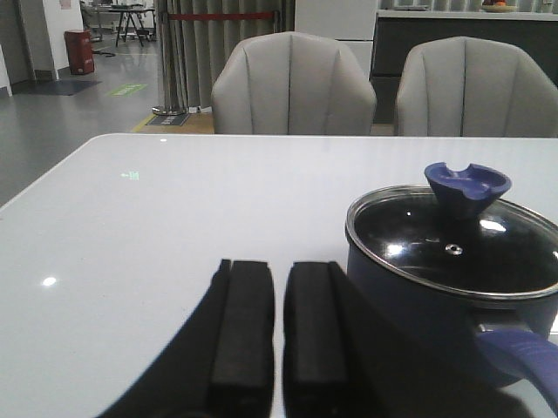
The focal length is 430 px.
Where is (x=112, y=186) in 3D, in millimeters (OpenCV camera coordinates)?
(-244, -4, 628)

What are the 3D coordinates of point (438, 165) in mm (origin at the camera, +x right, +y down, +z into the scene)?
(127, -20, 342)

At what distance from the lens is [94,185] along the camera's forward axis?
0.63m

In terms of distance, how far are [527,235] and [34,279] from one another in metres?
0.44

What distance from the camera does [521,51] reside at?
1279 mm

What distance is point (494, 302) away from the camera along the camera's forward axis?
0.26m

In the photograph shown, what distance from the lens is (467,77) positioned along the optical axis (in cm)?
130.4

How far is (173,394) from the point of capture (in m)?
0.06

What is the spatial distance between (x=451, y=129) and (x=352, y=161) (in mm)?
709

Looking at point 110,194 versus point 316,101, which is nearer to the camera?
point 110,194

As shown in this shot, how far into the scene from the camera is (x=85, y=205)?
569 mm

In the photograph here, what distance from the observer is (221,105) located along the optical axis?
4.024 ft

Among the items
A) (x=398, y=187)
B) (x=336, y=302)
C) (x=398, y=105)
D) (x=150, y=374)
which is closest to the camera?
(x=150, y=374)

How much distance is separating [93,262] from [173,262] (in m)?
0.08

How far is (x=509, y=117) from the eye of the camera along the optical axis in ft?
4.18

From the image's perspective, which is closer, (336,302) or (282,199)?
(336,302)

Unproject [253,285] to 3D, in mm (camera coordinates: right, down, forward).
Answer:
(-6, 22, 99)

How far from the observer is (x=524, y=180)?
27.02 inches

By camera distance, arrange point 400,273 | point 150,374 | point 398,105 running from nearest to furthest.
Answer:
point 150,374
point 400,273
point 398,105

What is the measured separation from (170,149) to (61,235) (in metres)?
0.32

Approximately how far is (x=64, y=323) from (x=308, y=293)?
34.3 cm

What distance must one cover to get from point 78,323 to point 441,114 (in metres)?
1.19

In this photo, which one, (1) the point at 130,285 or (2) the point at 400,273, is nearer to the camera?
(2) the point at 400,273
